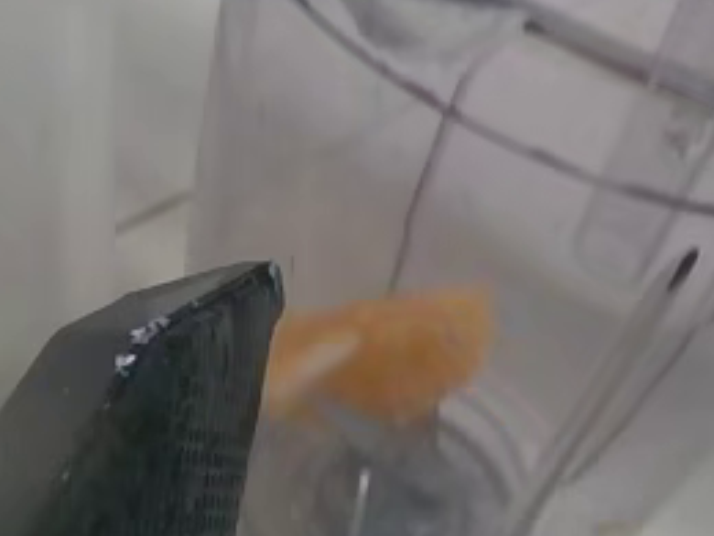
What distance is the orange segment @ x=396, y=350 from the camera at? 17 cm
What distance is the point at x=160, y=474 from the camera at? 8 cm
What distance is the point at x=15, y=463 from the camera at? 7 cm
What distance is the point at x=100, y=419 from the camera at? 7 cm
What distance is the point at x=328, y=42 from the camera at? 14 cm
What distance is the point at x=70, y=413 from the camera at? 7 cm
